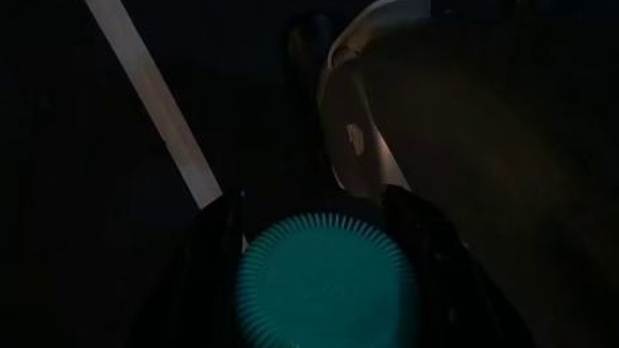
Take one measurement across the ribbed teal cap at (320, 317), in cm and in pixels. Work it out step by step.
Physical span ≈ 2.7 cm
Opposite edges: (237, 322), (417, 312)
Apparent span = √((417 - 237)² + (322 - 312)²) = 180 px
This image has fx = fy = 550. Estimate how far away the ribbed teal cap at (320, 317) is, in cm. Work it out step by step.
Depth = focal length × physical span / apparent span = 550 × 2.7 / 180 = 8.2 cm
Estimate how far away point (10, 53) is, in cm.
52.9
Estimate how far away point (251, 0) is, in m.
0.538
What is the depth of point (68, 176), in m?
0.554
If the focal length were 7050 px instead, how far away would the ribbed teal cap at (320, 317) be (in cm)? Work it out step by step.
Depth = focal length × physical span / apparent span = 7050 × 2.7 / 180 = 105.8 cm
